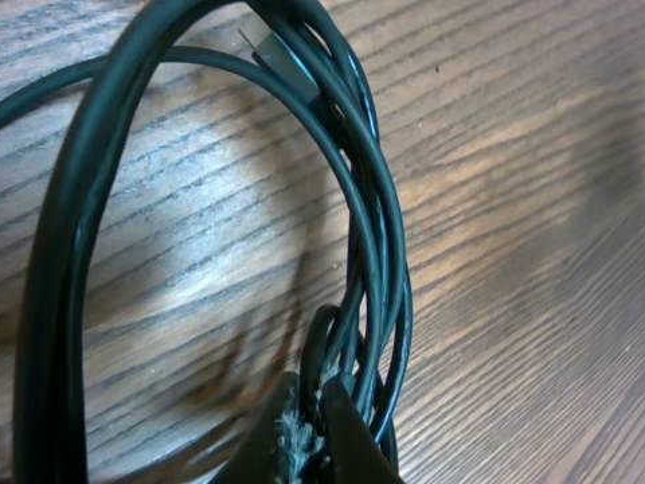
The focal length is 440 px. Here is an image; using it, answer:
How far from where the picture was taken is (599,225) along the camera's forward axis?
23.0 centimetres

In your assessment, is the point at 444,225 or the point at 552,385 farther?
the point at 552,385

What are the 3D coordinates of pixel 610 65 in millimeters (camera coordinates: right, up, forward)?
(154, 94, 233)

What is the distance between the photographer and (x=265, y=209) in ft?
0.481

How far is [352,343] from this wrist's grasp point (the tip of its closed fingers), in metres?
0.034

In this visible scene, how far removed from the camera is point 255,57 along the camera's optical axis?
5.32 inches

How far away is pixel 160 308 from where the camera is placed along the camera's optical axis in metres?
0.132

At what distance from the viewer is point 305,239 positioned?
15.3 cm

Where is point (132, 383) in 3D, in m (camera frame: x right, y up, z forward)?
(-0.056, -0.042, 0.128)

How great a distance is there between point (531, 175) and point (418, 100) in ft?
0.235

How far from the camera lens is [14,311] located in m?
0.115

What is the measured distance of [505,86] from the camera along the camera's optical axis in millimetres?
197

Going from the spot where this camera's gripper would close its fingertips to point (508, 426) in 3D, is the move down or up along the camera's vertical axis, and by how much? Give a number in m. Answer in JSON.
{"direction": "down", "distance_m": 0.051}

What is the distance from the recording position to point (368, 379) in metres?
0.119

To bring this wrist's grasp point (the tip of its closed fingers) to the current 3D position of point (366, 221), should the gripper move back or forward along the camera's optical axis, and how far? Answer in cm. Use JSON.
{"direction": "forward", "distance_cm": 2.3}

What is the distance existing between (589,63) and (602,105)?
23mm

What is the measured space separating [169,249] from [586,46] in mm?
227

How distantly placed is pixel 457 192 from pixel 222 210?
100 millimetres

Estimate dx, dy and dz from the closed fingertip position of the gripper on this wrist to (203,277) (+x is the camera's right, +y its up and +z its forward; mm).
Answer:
(-35, 23, 42)

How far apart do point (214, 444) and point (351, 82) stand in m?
0.118

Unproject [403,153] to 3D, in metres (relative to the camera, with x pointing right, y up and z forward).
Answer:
(0.032, 0.035, 0.172)

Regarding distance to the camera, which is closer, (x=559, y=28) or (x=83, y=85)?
(x=83, y=85)

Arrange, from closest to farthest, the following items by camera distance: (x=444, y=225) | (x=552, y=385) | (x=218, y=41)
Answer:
(x=218, y=41), (x=444, y=225), (x=552, y=385)

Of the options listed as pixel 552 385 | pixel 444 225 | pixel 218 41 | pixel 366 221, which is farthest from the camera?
pixel 552 385

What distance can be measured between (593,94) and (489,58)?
7.5 cm

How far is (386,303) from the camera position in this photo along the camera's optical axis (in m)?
0.123
